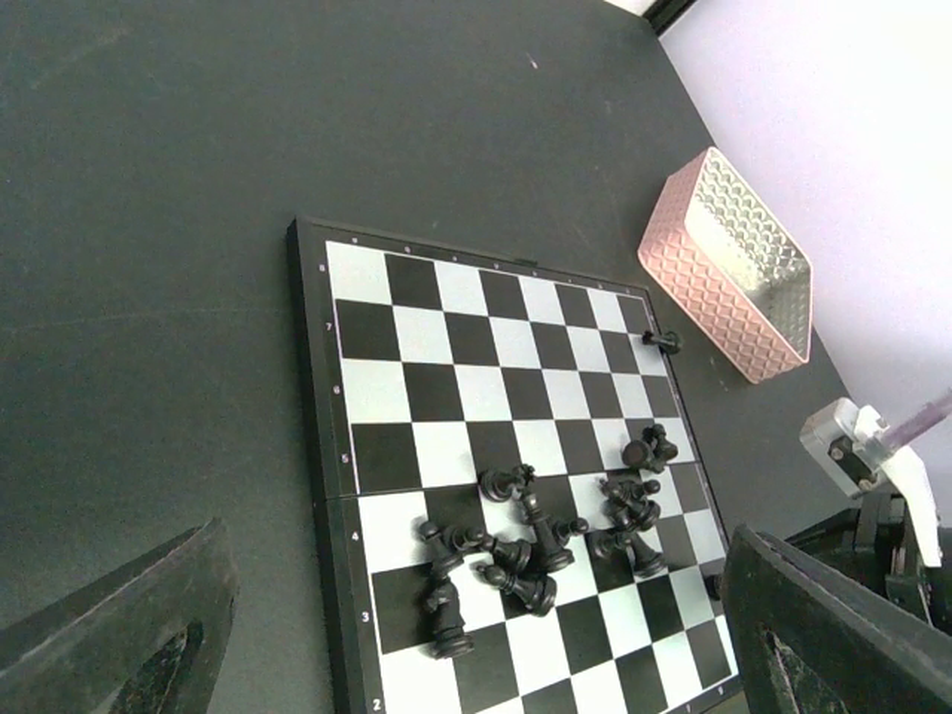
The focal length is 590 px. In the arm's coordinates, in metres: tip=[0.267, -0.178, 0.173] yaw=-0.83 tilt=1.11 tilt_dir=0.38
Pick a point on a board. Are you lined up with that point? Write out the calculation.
Board: pixel (454, 363)
Where the gripper would land if lowered straight down: (221, 640)
Offset right in the image ≈ 0.083 m
Offset up in the image ≈ 0.138 m
Image right, in the arm's axes = (cos(yaw), sin(yaw)) = (cos(-0.83), sin(-0.83)) = (0.675, -0.738)
Image up, in the arm's axes = (-sin(yaw), cos(yaw)) = (0.738, 0.675)
Move = offset right × image right + offset up × image up = 0.083 × (0.675, -0.738) + 0.138 × (0.738, 0.675) = (0.158, 0.032) m
Goal = tip + move = (0.267, -0.178) + (0.158, 0.032) = (0.425, -0.146) m
Length of the move = √(0.158² + 0.032²) = 0.161 m
Lined up (within 0.02 m)? 0.161 ≥ 0.02, so no
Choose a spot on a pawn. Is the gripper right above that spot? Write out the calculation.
Pawn: pixel (537, 594)
Where the gripper would land if lowered straight down: (221, 640)
Offset right in the image ≈ 0.126 m
Offset up in the image ≈ 0.026 m
Image right, in the arm's axes = (cos(yaw), sin(yaw)) = (cos(-0.83), sin(-0.83)) = (0.675, -0.738)
Image up, in the arm's axes = (-sin(yaw), cos(yaw)) = (0.738, 0.675)
Move = offset right × image right + offset up × image up = 0.126 × (0.675, -0.738) + 0.026 × (0.738, 0.675) = (0.104, -0.075) m
Goal = tip + move = (0.267, -0.178) + (0.104, -0.075) = (0.371, -0.253) m
Length of the move = √(0.104² + (-0.075)²) = 0.128 m
Lined up (within 0.02 m)? 0.128 ≥ 0.02, so no
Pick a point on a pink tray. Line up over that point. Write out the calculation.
Pink tray: pixel (689, 237)
Where the gripper would land if lowered straight down: (221, 640)
Offset right in the image ≈ 0.275 m
Offset up in the image ≈ 0.305 m
Image right, in the arm's axes = (cos(yaw), sin(yaw)) = (cos(-0.83), sin(-0.83)) = (0.675, -0.738)
Image up, in the arm's axes = (-sin(yaw), cos(yaw)) = (0.738, 0.675)
Move = offset right × image right + offset up × image up = 0.275 × (0.675, -0.738) + 0.305 × (0.738, 0.675) = (0.411, 0.003) m
Goal = tip + move = (0.267, -0.178) + (0.411, 0.003) = (0.678, -0.175) m
Length of the move = √(0.411² + 0.003²) = 0.411 m
Lined up already (within 0.02 m)? 0.411 ≥ 0.02, so no
